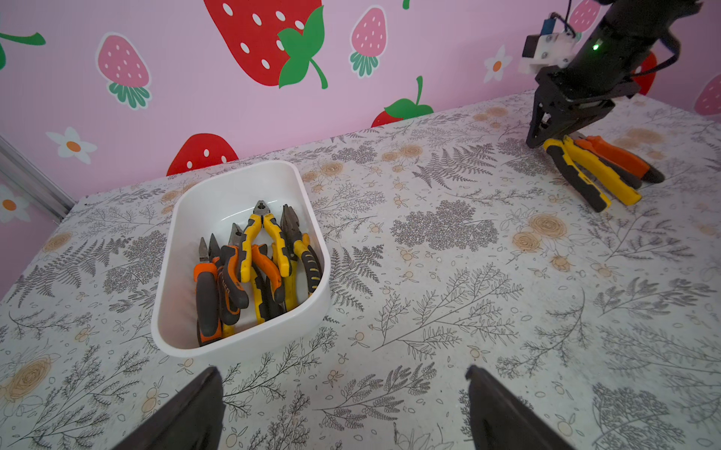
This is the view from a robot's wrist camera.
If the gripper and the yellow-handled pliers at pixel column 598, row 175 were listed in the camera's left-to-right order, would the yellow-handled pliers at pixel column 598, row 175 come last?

yes

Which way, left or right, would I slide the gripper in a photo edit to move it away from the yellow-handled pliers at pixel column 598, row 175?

left

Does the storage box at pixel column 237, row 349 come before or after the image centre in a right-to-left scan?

after

